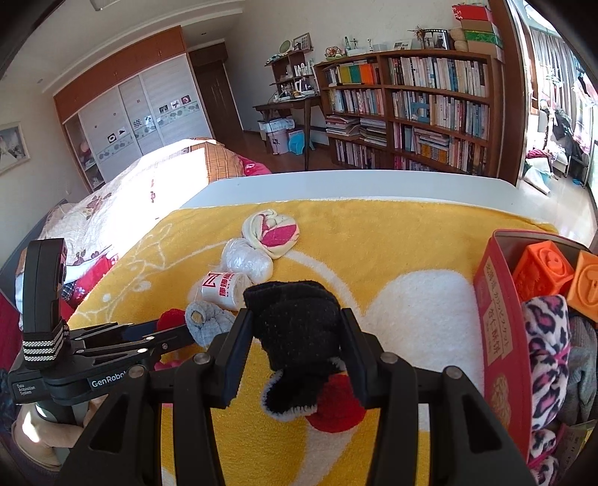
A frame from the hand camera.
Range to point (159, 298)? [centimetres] Maybe 26.0 cm.
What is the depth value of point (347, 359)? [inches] Around 3.6 in.
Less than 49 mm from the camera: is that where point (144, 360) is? No.
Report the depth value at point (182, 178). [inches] Depth: 44.5 in.
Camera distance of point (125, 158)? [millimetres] Its depth is about 2684 mm.
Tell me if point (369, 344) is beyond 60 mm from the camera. Yes.
